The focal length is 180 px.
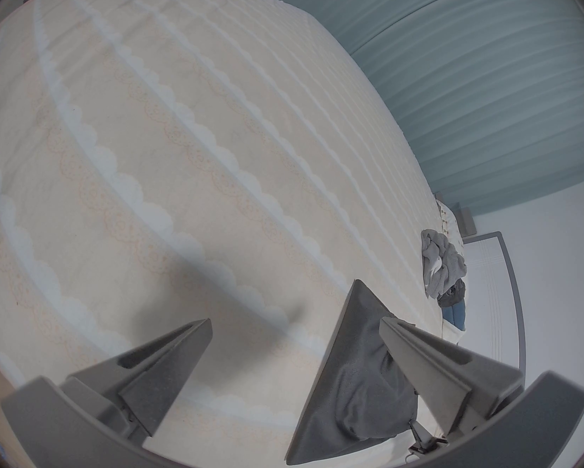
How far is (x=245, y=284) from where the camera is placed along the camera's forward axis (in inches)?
5.24

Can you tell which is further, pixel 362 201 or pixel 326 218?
pixel 362 201

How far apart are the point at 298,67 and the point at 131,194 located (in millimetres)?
362

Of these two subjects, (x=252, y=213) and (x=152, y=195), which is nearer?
(x=152, y=195)

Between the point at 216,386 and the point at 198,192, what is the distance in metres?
0.138

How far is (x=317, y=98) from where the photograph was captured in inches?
11.10

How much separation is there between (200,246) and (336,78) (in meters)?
0.548

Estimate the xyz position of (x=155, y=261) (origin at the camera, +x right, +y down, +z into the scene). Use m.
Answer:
(-0.084, 0.017, 0.096)

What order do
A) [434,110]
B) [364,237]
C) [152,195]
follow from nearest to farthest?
[152,195]
[364,237]
[434,110]

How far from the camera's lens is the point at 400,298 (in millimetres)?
307

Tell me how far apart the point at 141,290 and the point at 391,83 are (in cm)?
161.1

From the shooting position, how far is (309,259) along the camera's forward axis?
0.591 ft

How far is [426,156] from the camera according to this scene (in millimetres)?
1199

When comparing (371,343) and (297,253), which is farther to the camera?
(371,343)

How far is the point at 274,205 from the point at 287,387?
0.535ft

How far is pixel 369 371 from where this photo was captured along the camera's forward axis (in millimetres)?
180

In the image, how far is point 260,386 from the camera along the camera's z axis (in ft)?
0.378

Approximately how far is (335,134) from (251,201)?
22.0cm

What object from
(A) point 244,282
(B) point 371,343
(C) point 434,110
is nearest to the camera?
(A) point 244,282

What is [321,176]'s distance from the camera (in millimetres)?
225

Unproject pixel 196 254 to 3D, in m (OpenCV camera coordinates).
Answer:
(-0.065, 0.014, 0.116)

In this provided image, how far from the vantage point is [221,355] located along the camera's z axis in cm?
10.6

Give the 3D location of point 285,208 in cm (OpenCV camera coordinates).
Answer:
(-0.6, -2.5, 17.6)
